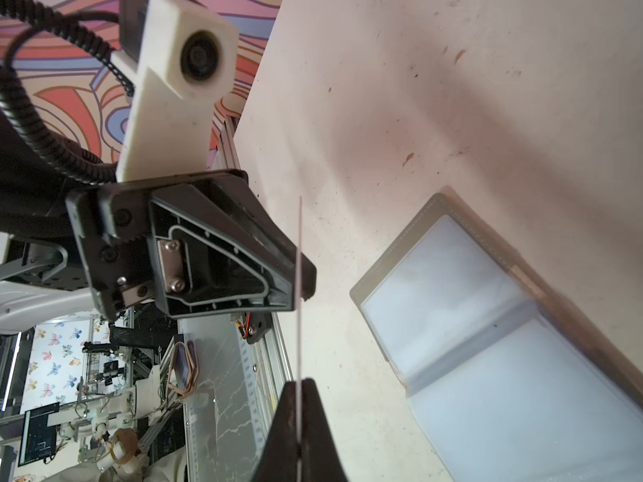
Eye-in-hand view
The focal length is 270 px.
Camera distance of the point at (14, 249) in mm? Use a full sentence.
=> Seen from the camera, the point at (14, 249) lies at a depth of 204 millimetres.
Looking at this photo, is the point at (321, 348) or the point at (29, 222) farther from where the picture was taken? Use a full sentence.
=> Of the pair the point at (321, 348) and the point at (29, 222), the one farther out is the point at (321, 348).
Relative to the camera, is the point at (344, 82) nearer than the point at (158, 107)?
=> No
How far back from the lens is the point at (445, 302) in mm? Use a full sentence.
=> The point at (445, 302) lies at roughly 171 millimetres from the camera.
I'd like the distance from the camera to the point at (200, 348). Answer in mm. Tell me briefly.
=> The depth of the point at (200, 348) is 593 millimetres.
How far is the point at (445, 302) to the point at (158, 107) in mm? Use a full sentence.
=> The distance from the point at (445, 302) to the point at (158, 107) is 185 millimetres.
